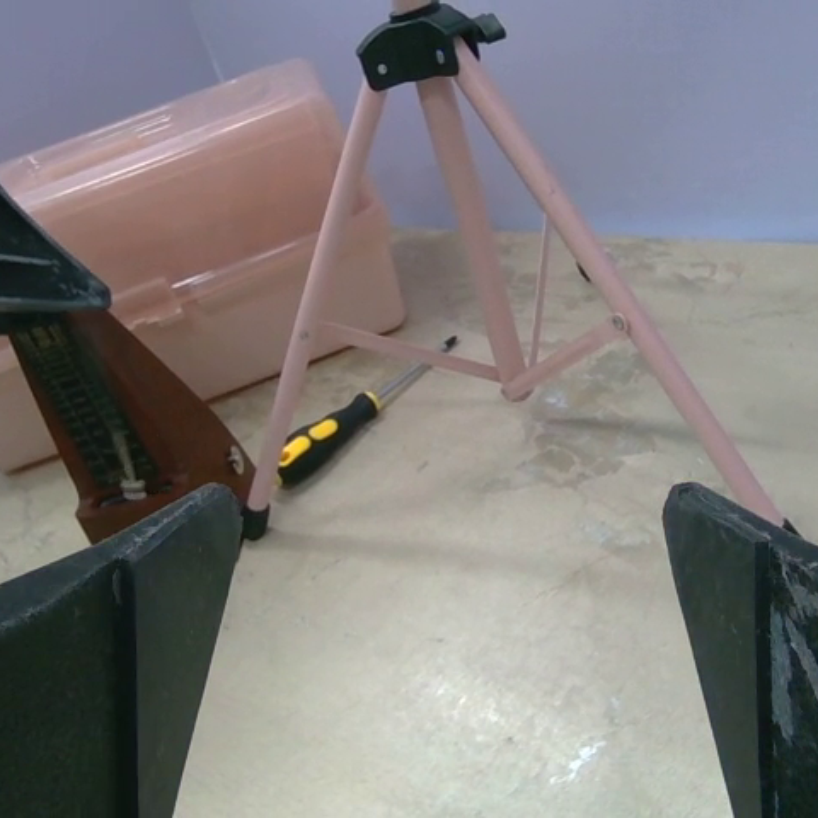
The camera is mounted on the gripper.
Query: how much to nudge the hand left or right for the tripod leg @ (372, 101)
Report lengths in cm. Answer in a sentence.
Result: With respect to the gripper tips, the lateral displacement of the tripod leg @ (372, 101) is 4.2 cm left.
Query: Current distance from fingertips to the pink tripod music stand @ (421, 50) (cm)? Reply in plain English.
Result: Straight-line range from the fingertips to the pink tripod music stand: 27.8 cm.
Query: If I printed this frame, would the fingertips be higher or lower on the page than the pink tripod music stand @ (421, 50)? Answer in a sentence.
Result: In the frame, the fingertips appear lower than the pink tripod music stand @ (421, 50).
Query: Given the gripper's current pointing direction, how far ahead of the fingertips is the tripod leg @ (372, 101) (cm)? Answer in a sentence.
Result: Ignoring sideways offset, the tripod leg @ (372, 101) is ahead of the fingertips along the tool axis by 27.8 cm.
